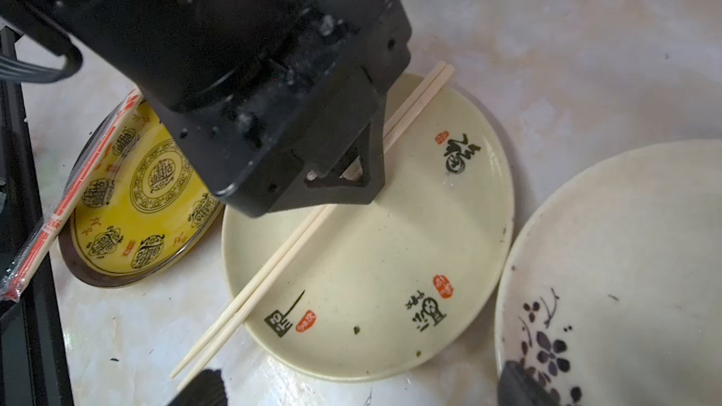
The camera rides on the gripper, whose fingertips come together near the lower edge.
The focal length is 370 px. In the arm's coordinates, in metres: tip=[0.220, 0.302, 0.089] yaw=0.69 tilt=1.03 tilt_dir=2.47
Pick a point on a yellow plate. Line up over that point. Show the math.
Yellow plate: at (141, 226)
Spot straight below the gripper: (419, 398)
Gap right in the image ≈ -0.182 m
Gap up in the image ≈ 0.094 m
Image right, in the arm's axes = (cos(yaw), sin(yaw)) = (cos(0.69), sin(0.69)) = (0.771, 0.637)
Image up, in the arm's axes = (-sin(yaw), cos(yaw)) = (-0.637, 0.771)
Move = gap right * image right + gap up * image up = -0.182 * (0.771, 0.637) + 0.094 * (-0.637, 0.771) = (-0.200, -0.043) m
Goal = tip + move = (0.220, 0.302) + (-0.200, -0.043) = (0.020, 0.259) m
Length of the move = sqrt((-0.200)^2 + (-0.043)^2) = 0.205 m
Lined up to begin with (within 0.02 m)? 0.205 >= 0.02, so no
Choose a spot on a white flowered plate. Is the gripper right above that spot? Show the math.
White flowered plate: at (646, 260)
Spot straight below the gripper: (419, 398)
Gap right in the image ≈ 0.096 m
Gap up in the image ≈ 0.045 m
Image right, in the arm's axes = (cos(yaw), sin(yaw)) = (cos(0.69), sin(0.69)) = (0.771, 0.637)
Image up, in the arm's axes = (-sin(yaw), cos(yaw)) = (-0.637, 0.771)
Move = gap right * image right + gap up * image up = 0.096 * (0.771, 0.637) + 0.045 * (-0.637, 0.771) = (0.045, 0.096) m
Goal = tip + move = (0.220, 0.302) + (0.045, 0.096) = (0.265, 0.398) m
Length of the move = sqrt(0.045^2 + 0.096^2) = 0.106 m
Lined up (within 0.02 m)? 0.106 >= 0.02, so no
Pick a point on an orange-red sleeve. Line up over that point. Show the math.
Orange-red sleeve: at (64, 207)
Spot straight below the gripper: (419, 398)
Gap right in the image ≈ -0.232 m
Gap up in the image ≈ 0.105 m
Image right, in the arm's axes = (cos(yaw), sin(yaw)) = (cos(0.69), sin(0.69)) = (0.771, 0.637)
Image up, in the arm's axes = (-sin(yaw), cos(yaw)) = (-0.637, 0.771)
Move = gap right * image right + gap up * image up = -0.232 * (0.771, 0.637) + 0.105 * (-0.637, 0.771) = (-0.246, -0.067) m
Goal = tip + move = (0.220, 0.302) + (-0.246, -0.067) = (-0.026, 0.235) m
Length of the move = sqrt((-0.246)^2 + (-0.067)^2) = 0.255 m
Lined up to begin with (within 0.02 m)? 0.255 >= 0.02, so no
